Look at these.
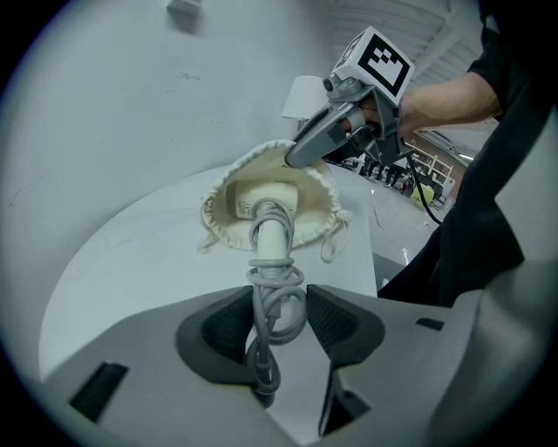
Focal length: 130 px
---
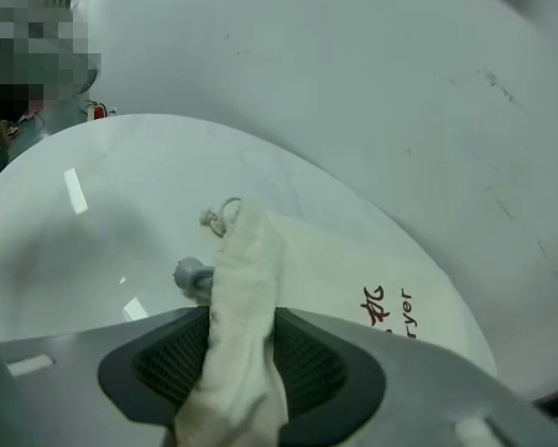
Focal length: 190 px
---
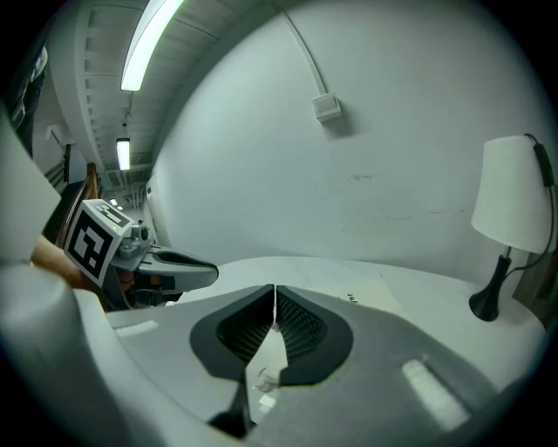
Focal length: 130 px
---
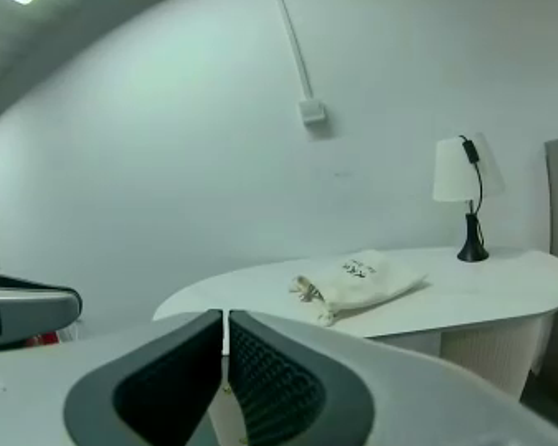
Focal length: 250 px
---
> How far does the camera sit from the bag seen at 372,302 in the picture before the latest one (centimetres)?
20.4 cm or so.
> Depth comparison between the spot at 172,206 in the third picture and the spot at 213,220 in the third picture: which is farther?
The spot at 172,206 in the third picture is further away.
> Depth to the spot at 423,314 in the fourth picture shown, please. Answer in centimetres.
That's 51.7 cm.
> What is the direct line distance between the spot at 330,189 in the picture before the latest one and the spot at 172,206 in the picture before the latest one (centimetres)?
It's about 198.8 cm.
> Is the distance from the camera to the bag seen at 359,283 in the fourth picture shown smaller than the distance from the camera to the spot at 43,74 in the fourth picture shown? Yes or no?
Yes
